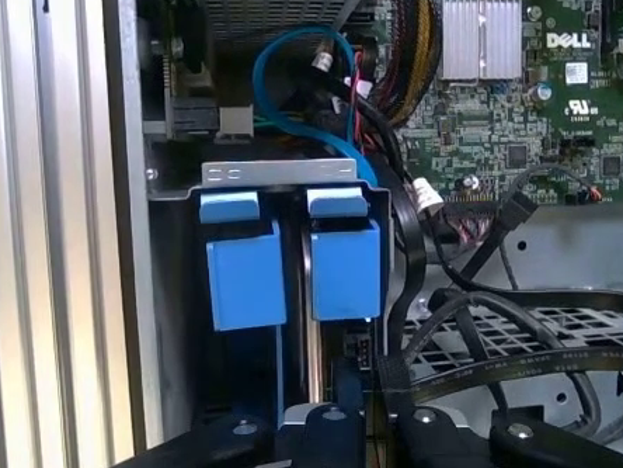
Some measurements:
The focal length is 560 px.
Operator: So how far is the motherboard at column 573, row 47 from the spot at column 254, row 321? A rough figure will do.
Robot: I get 25cm.
